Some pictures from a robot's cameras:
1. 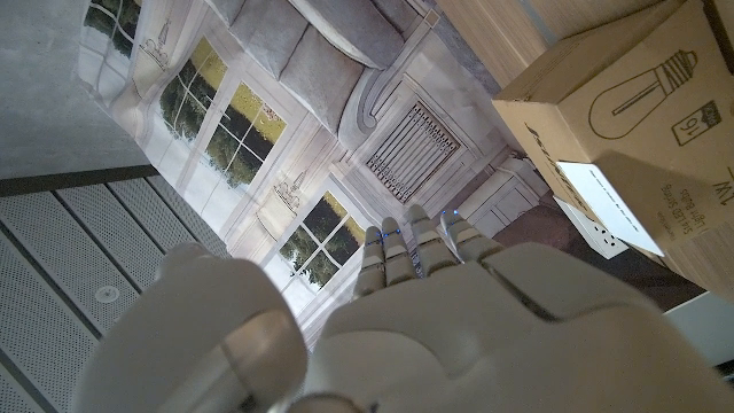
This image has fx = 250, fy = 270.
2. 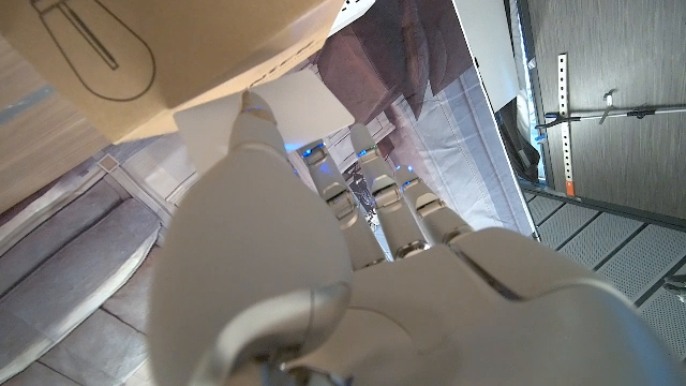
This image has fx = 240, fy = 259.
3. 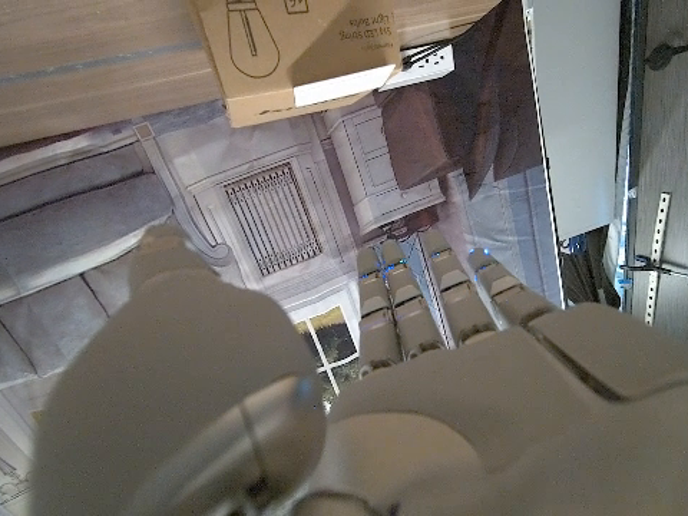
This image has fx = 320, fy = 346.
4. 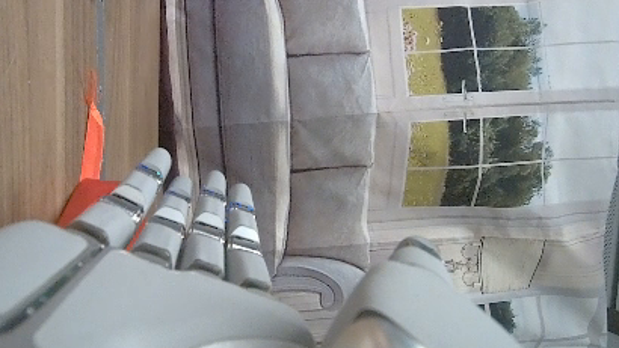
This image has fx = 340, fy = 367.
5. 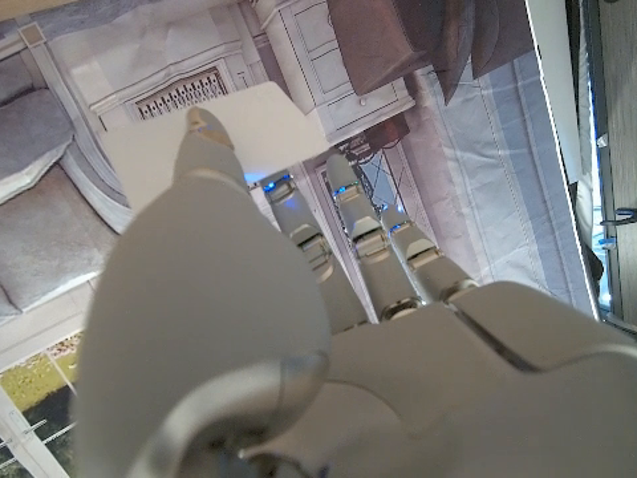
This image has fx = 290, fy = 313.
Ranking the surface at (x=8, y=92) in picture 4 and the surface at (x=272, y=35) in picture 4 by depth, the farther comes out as the surface at (x=272, y=35) in picture 4.
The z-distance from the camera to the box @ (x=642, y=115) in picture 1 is 18 cm.
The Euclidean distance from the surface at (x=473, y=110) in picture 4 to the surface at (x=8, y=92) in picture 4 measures 66 cm.
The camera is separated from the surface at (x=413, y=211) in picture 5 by 57 cm.
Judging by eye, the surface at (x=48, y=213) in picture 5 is 46 cm from the camera.
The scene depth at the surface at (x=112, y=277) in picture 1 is 113 cm.
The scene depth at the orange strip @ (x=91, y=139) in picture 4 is 29 cm.
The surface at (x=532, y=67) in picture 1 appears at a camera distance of 29 cm.
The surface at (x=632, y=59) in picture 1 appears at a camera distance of 16 cm.
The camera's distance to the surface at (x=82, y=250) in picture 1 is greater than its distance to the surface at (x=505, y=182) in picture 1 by 52 cm.
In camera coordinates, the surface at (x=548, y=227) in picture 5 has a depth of 62 cm.
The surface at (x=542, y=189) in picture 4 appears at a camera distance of 69 cm.
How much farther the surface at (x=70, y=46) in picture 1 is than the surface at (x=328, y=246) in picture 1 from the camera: 16 cm.
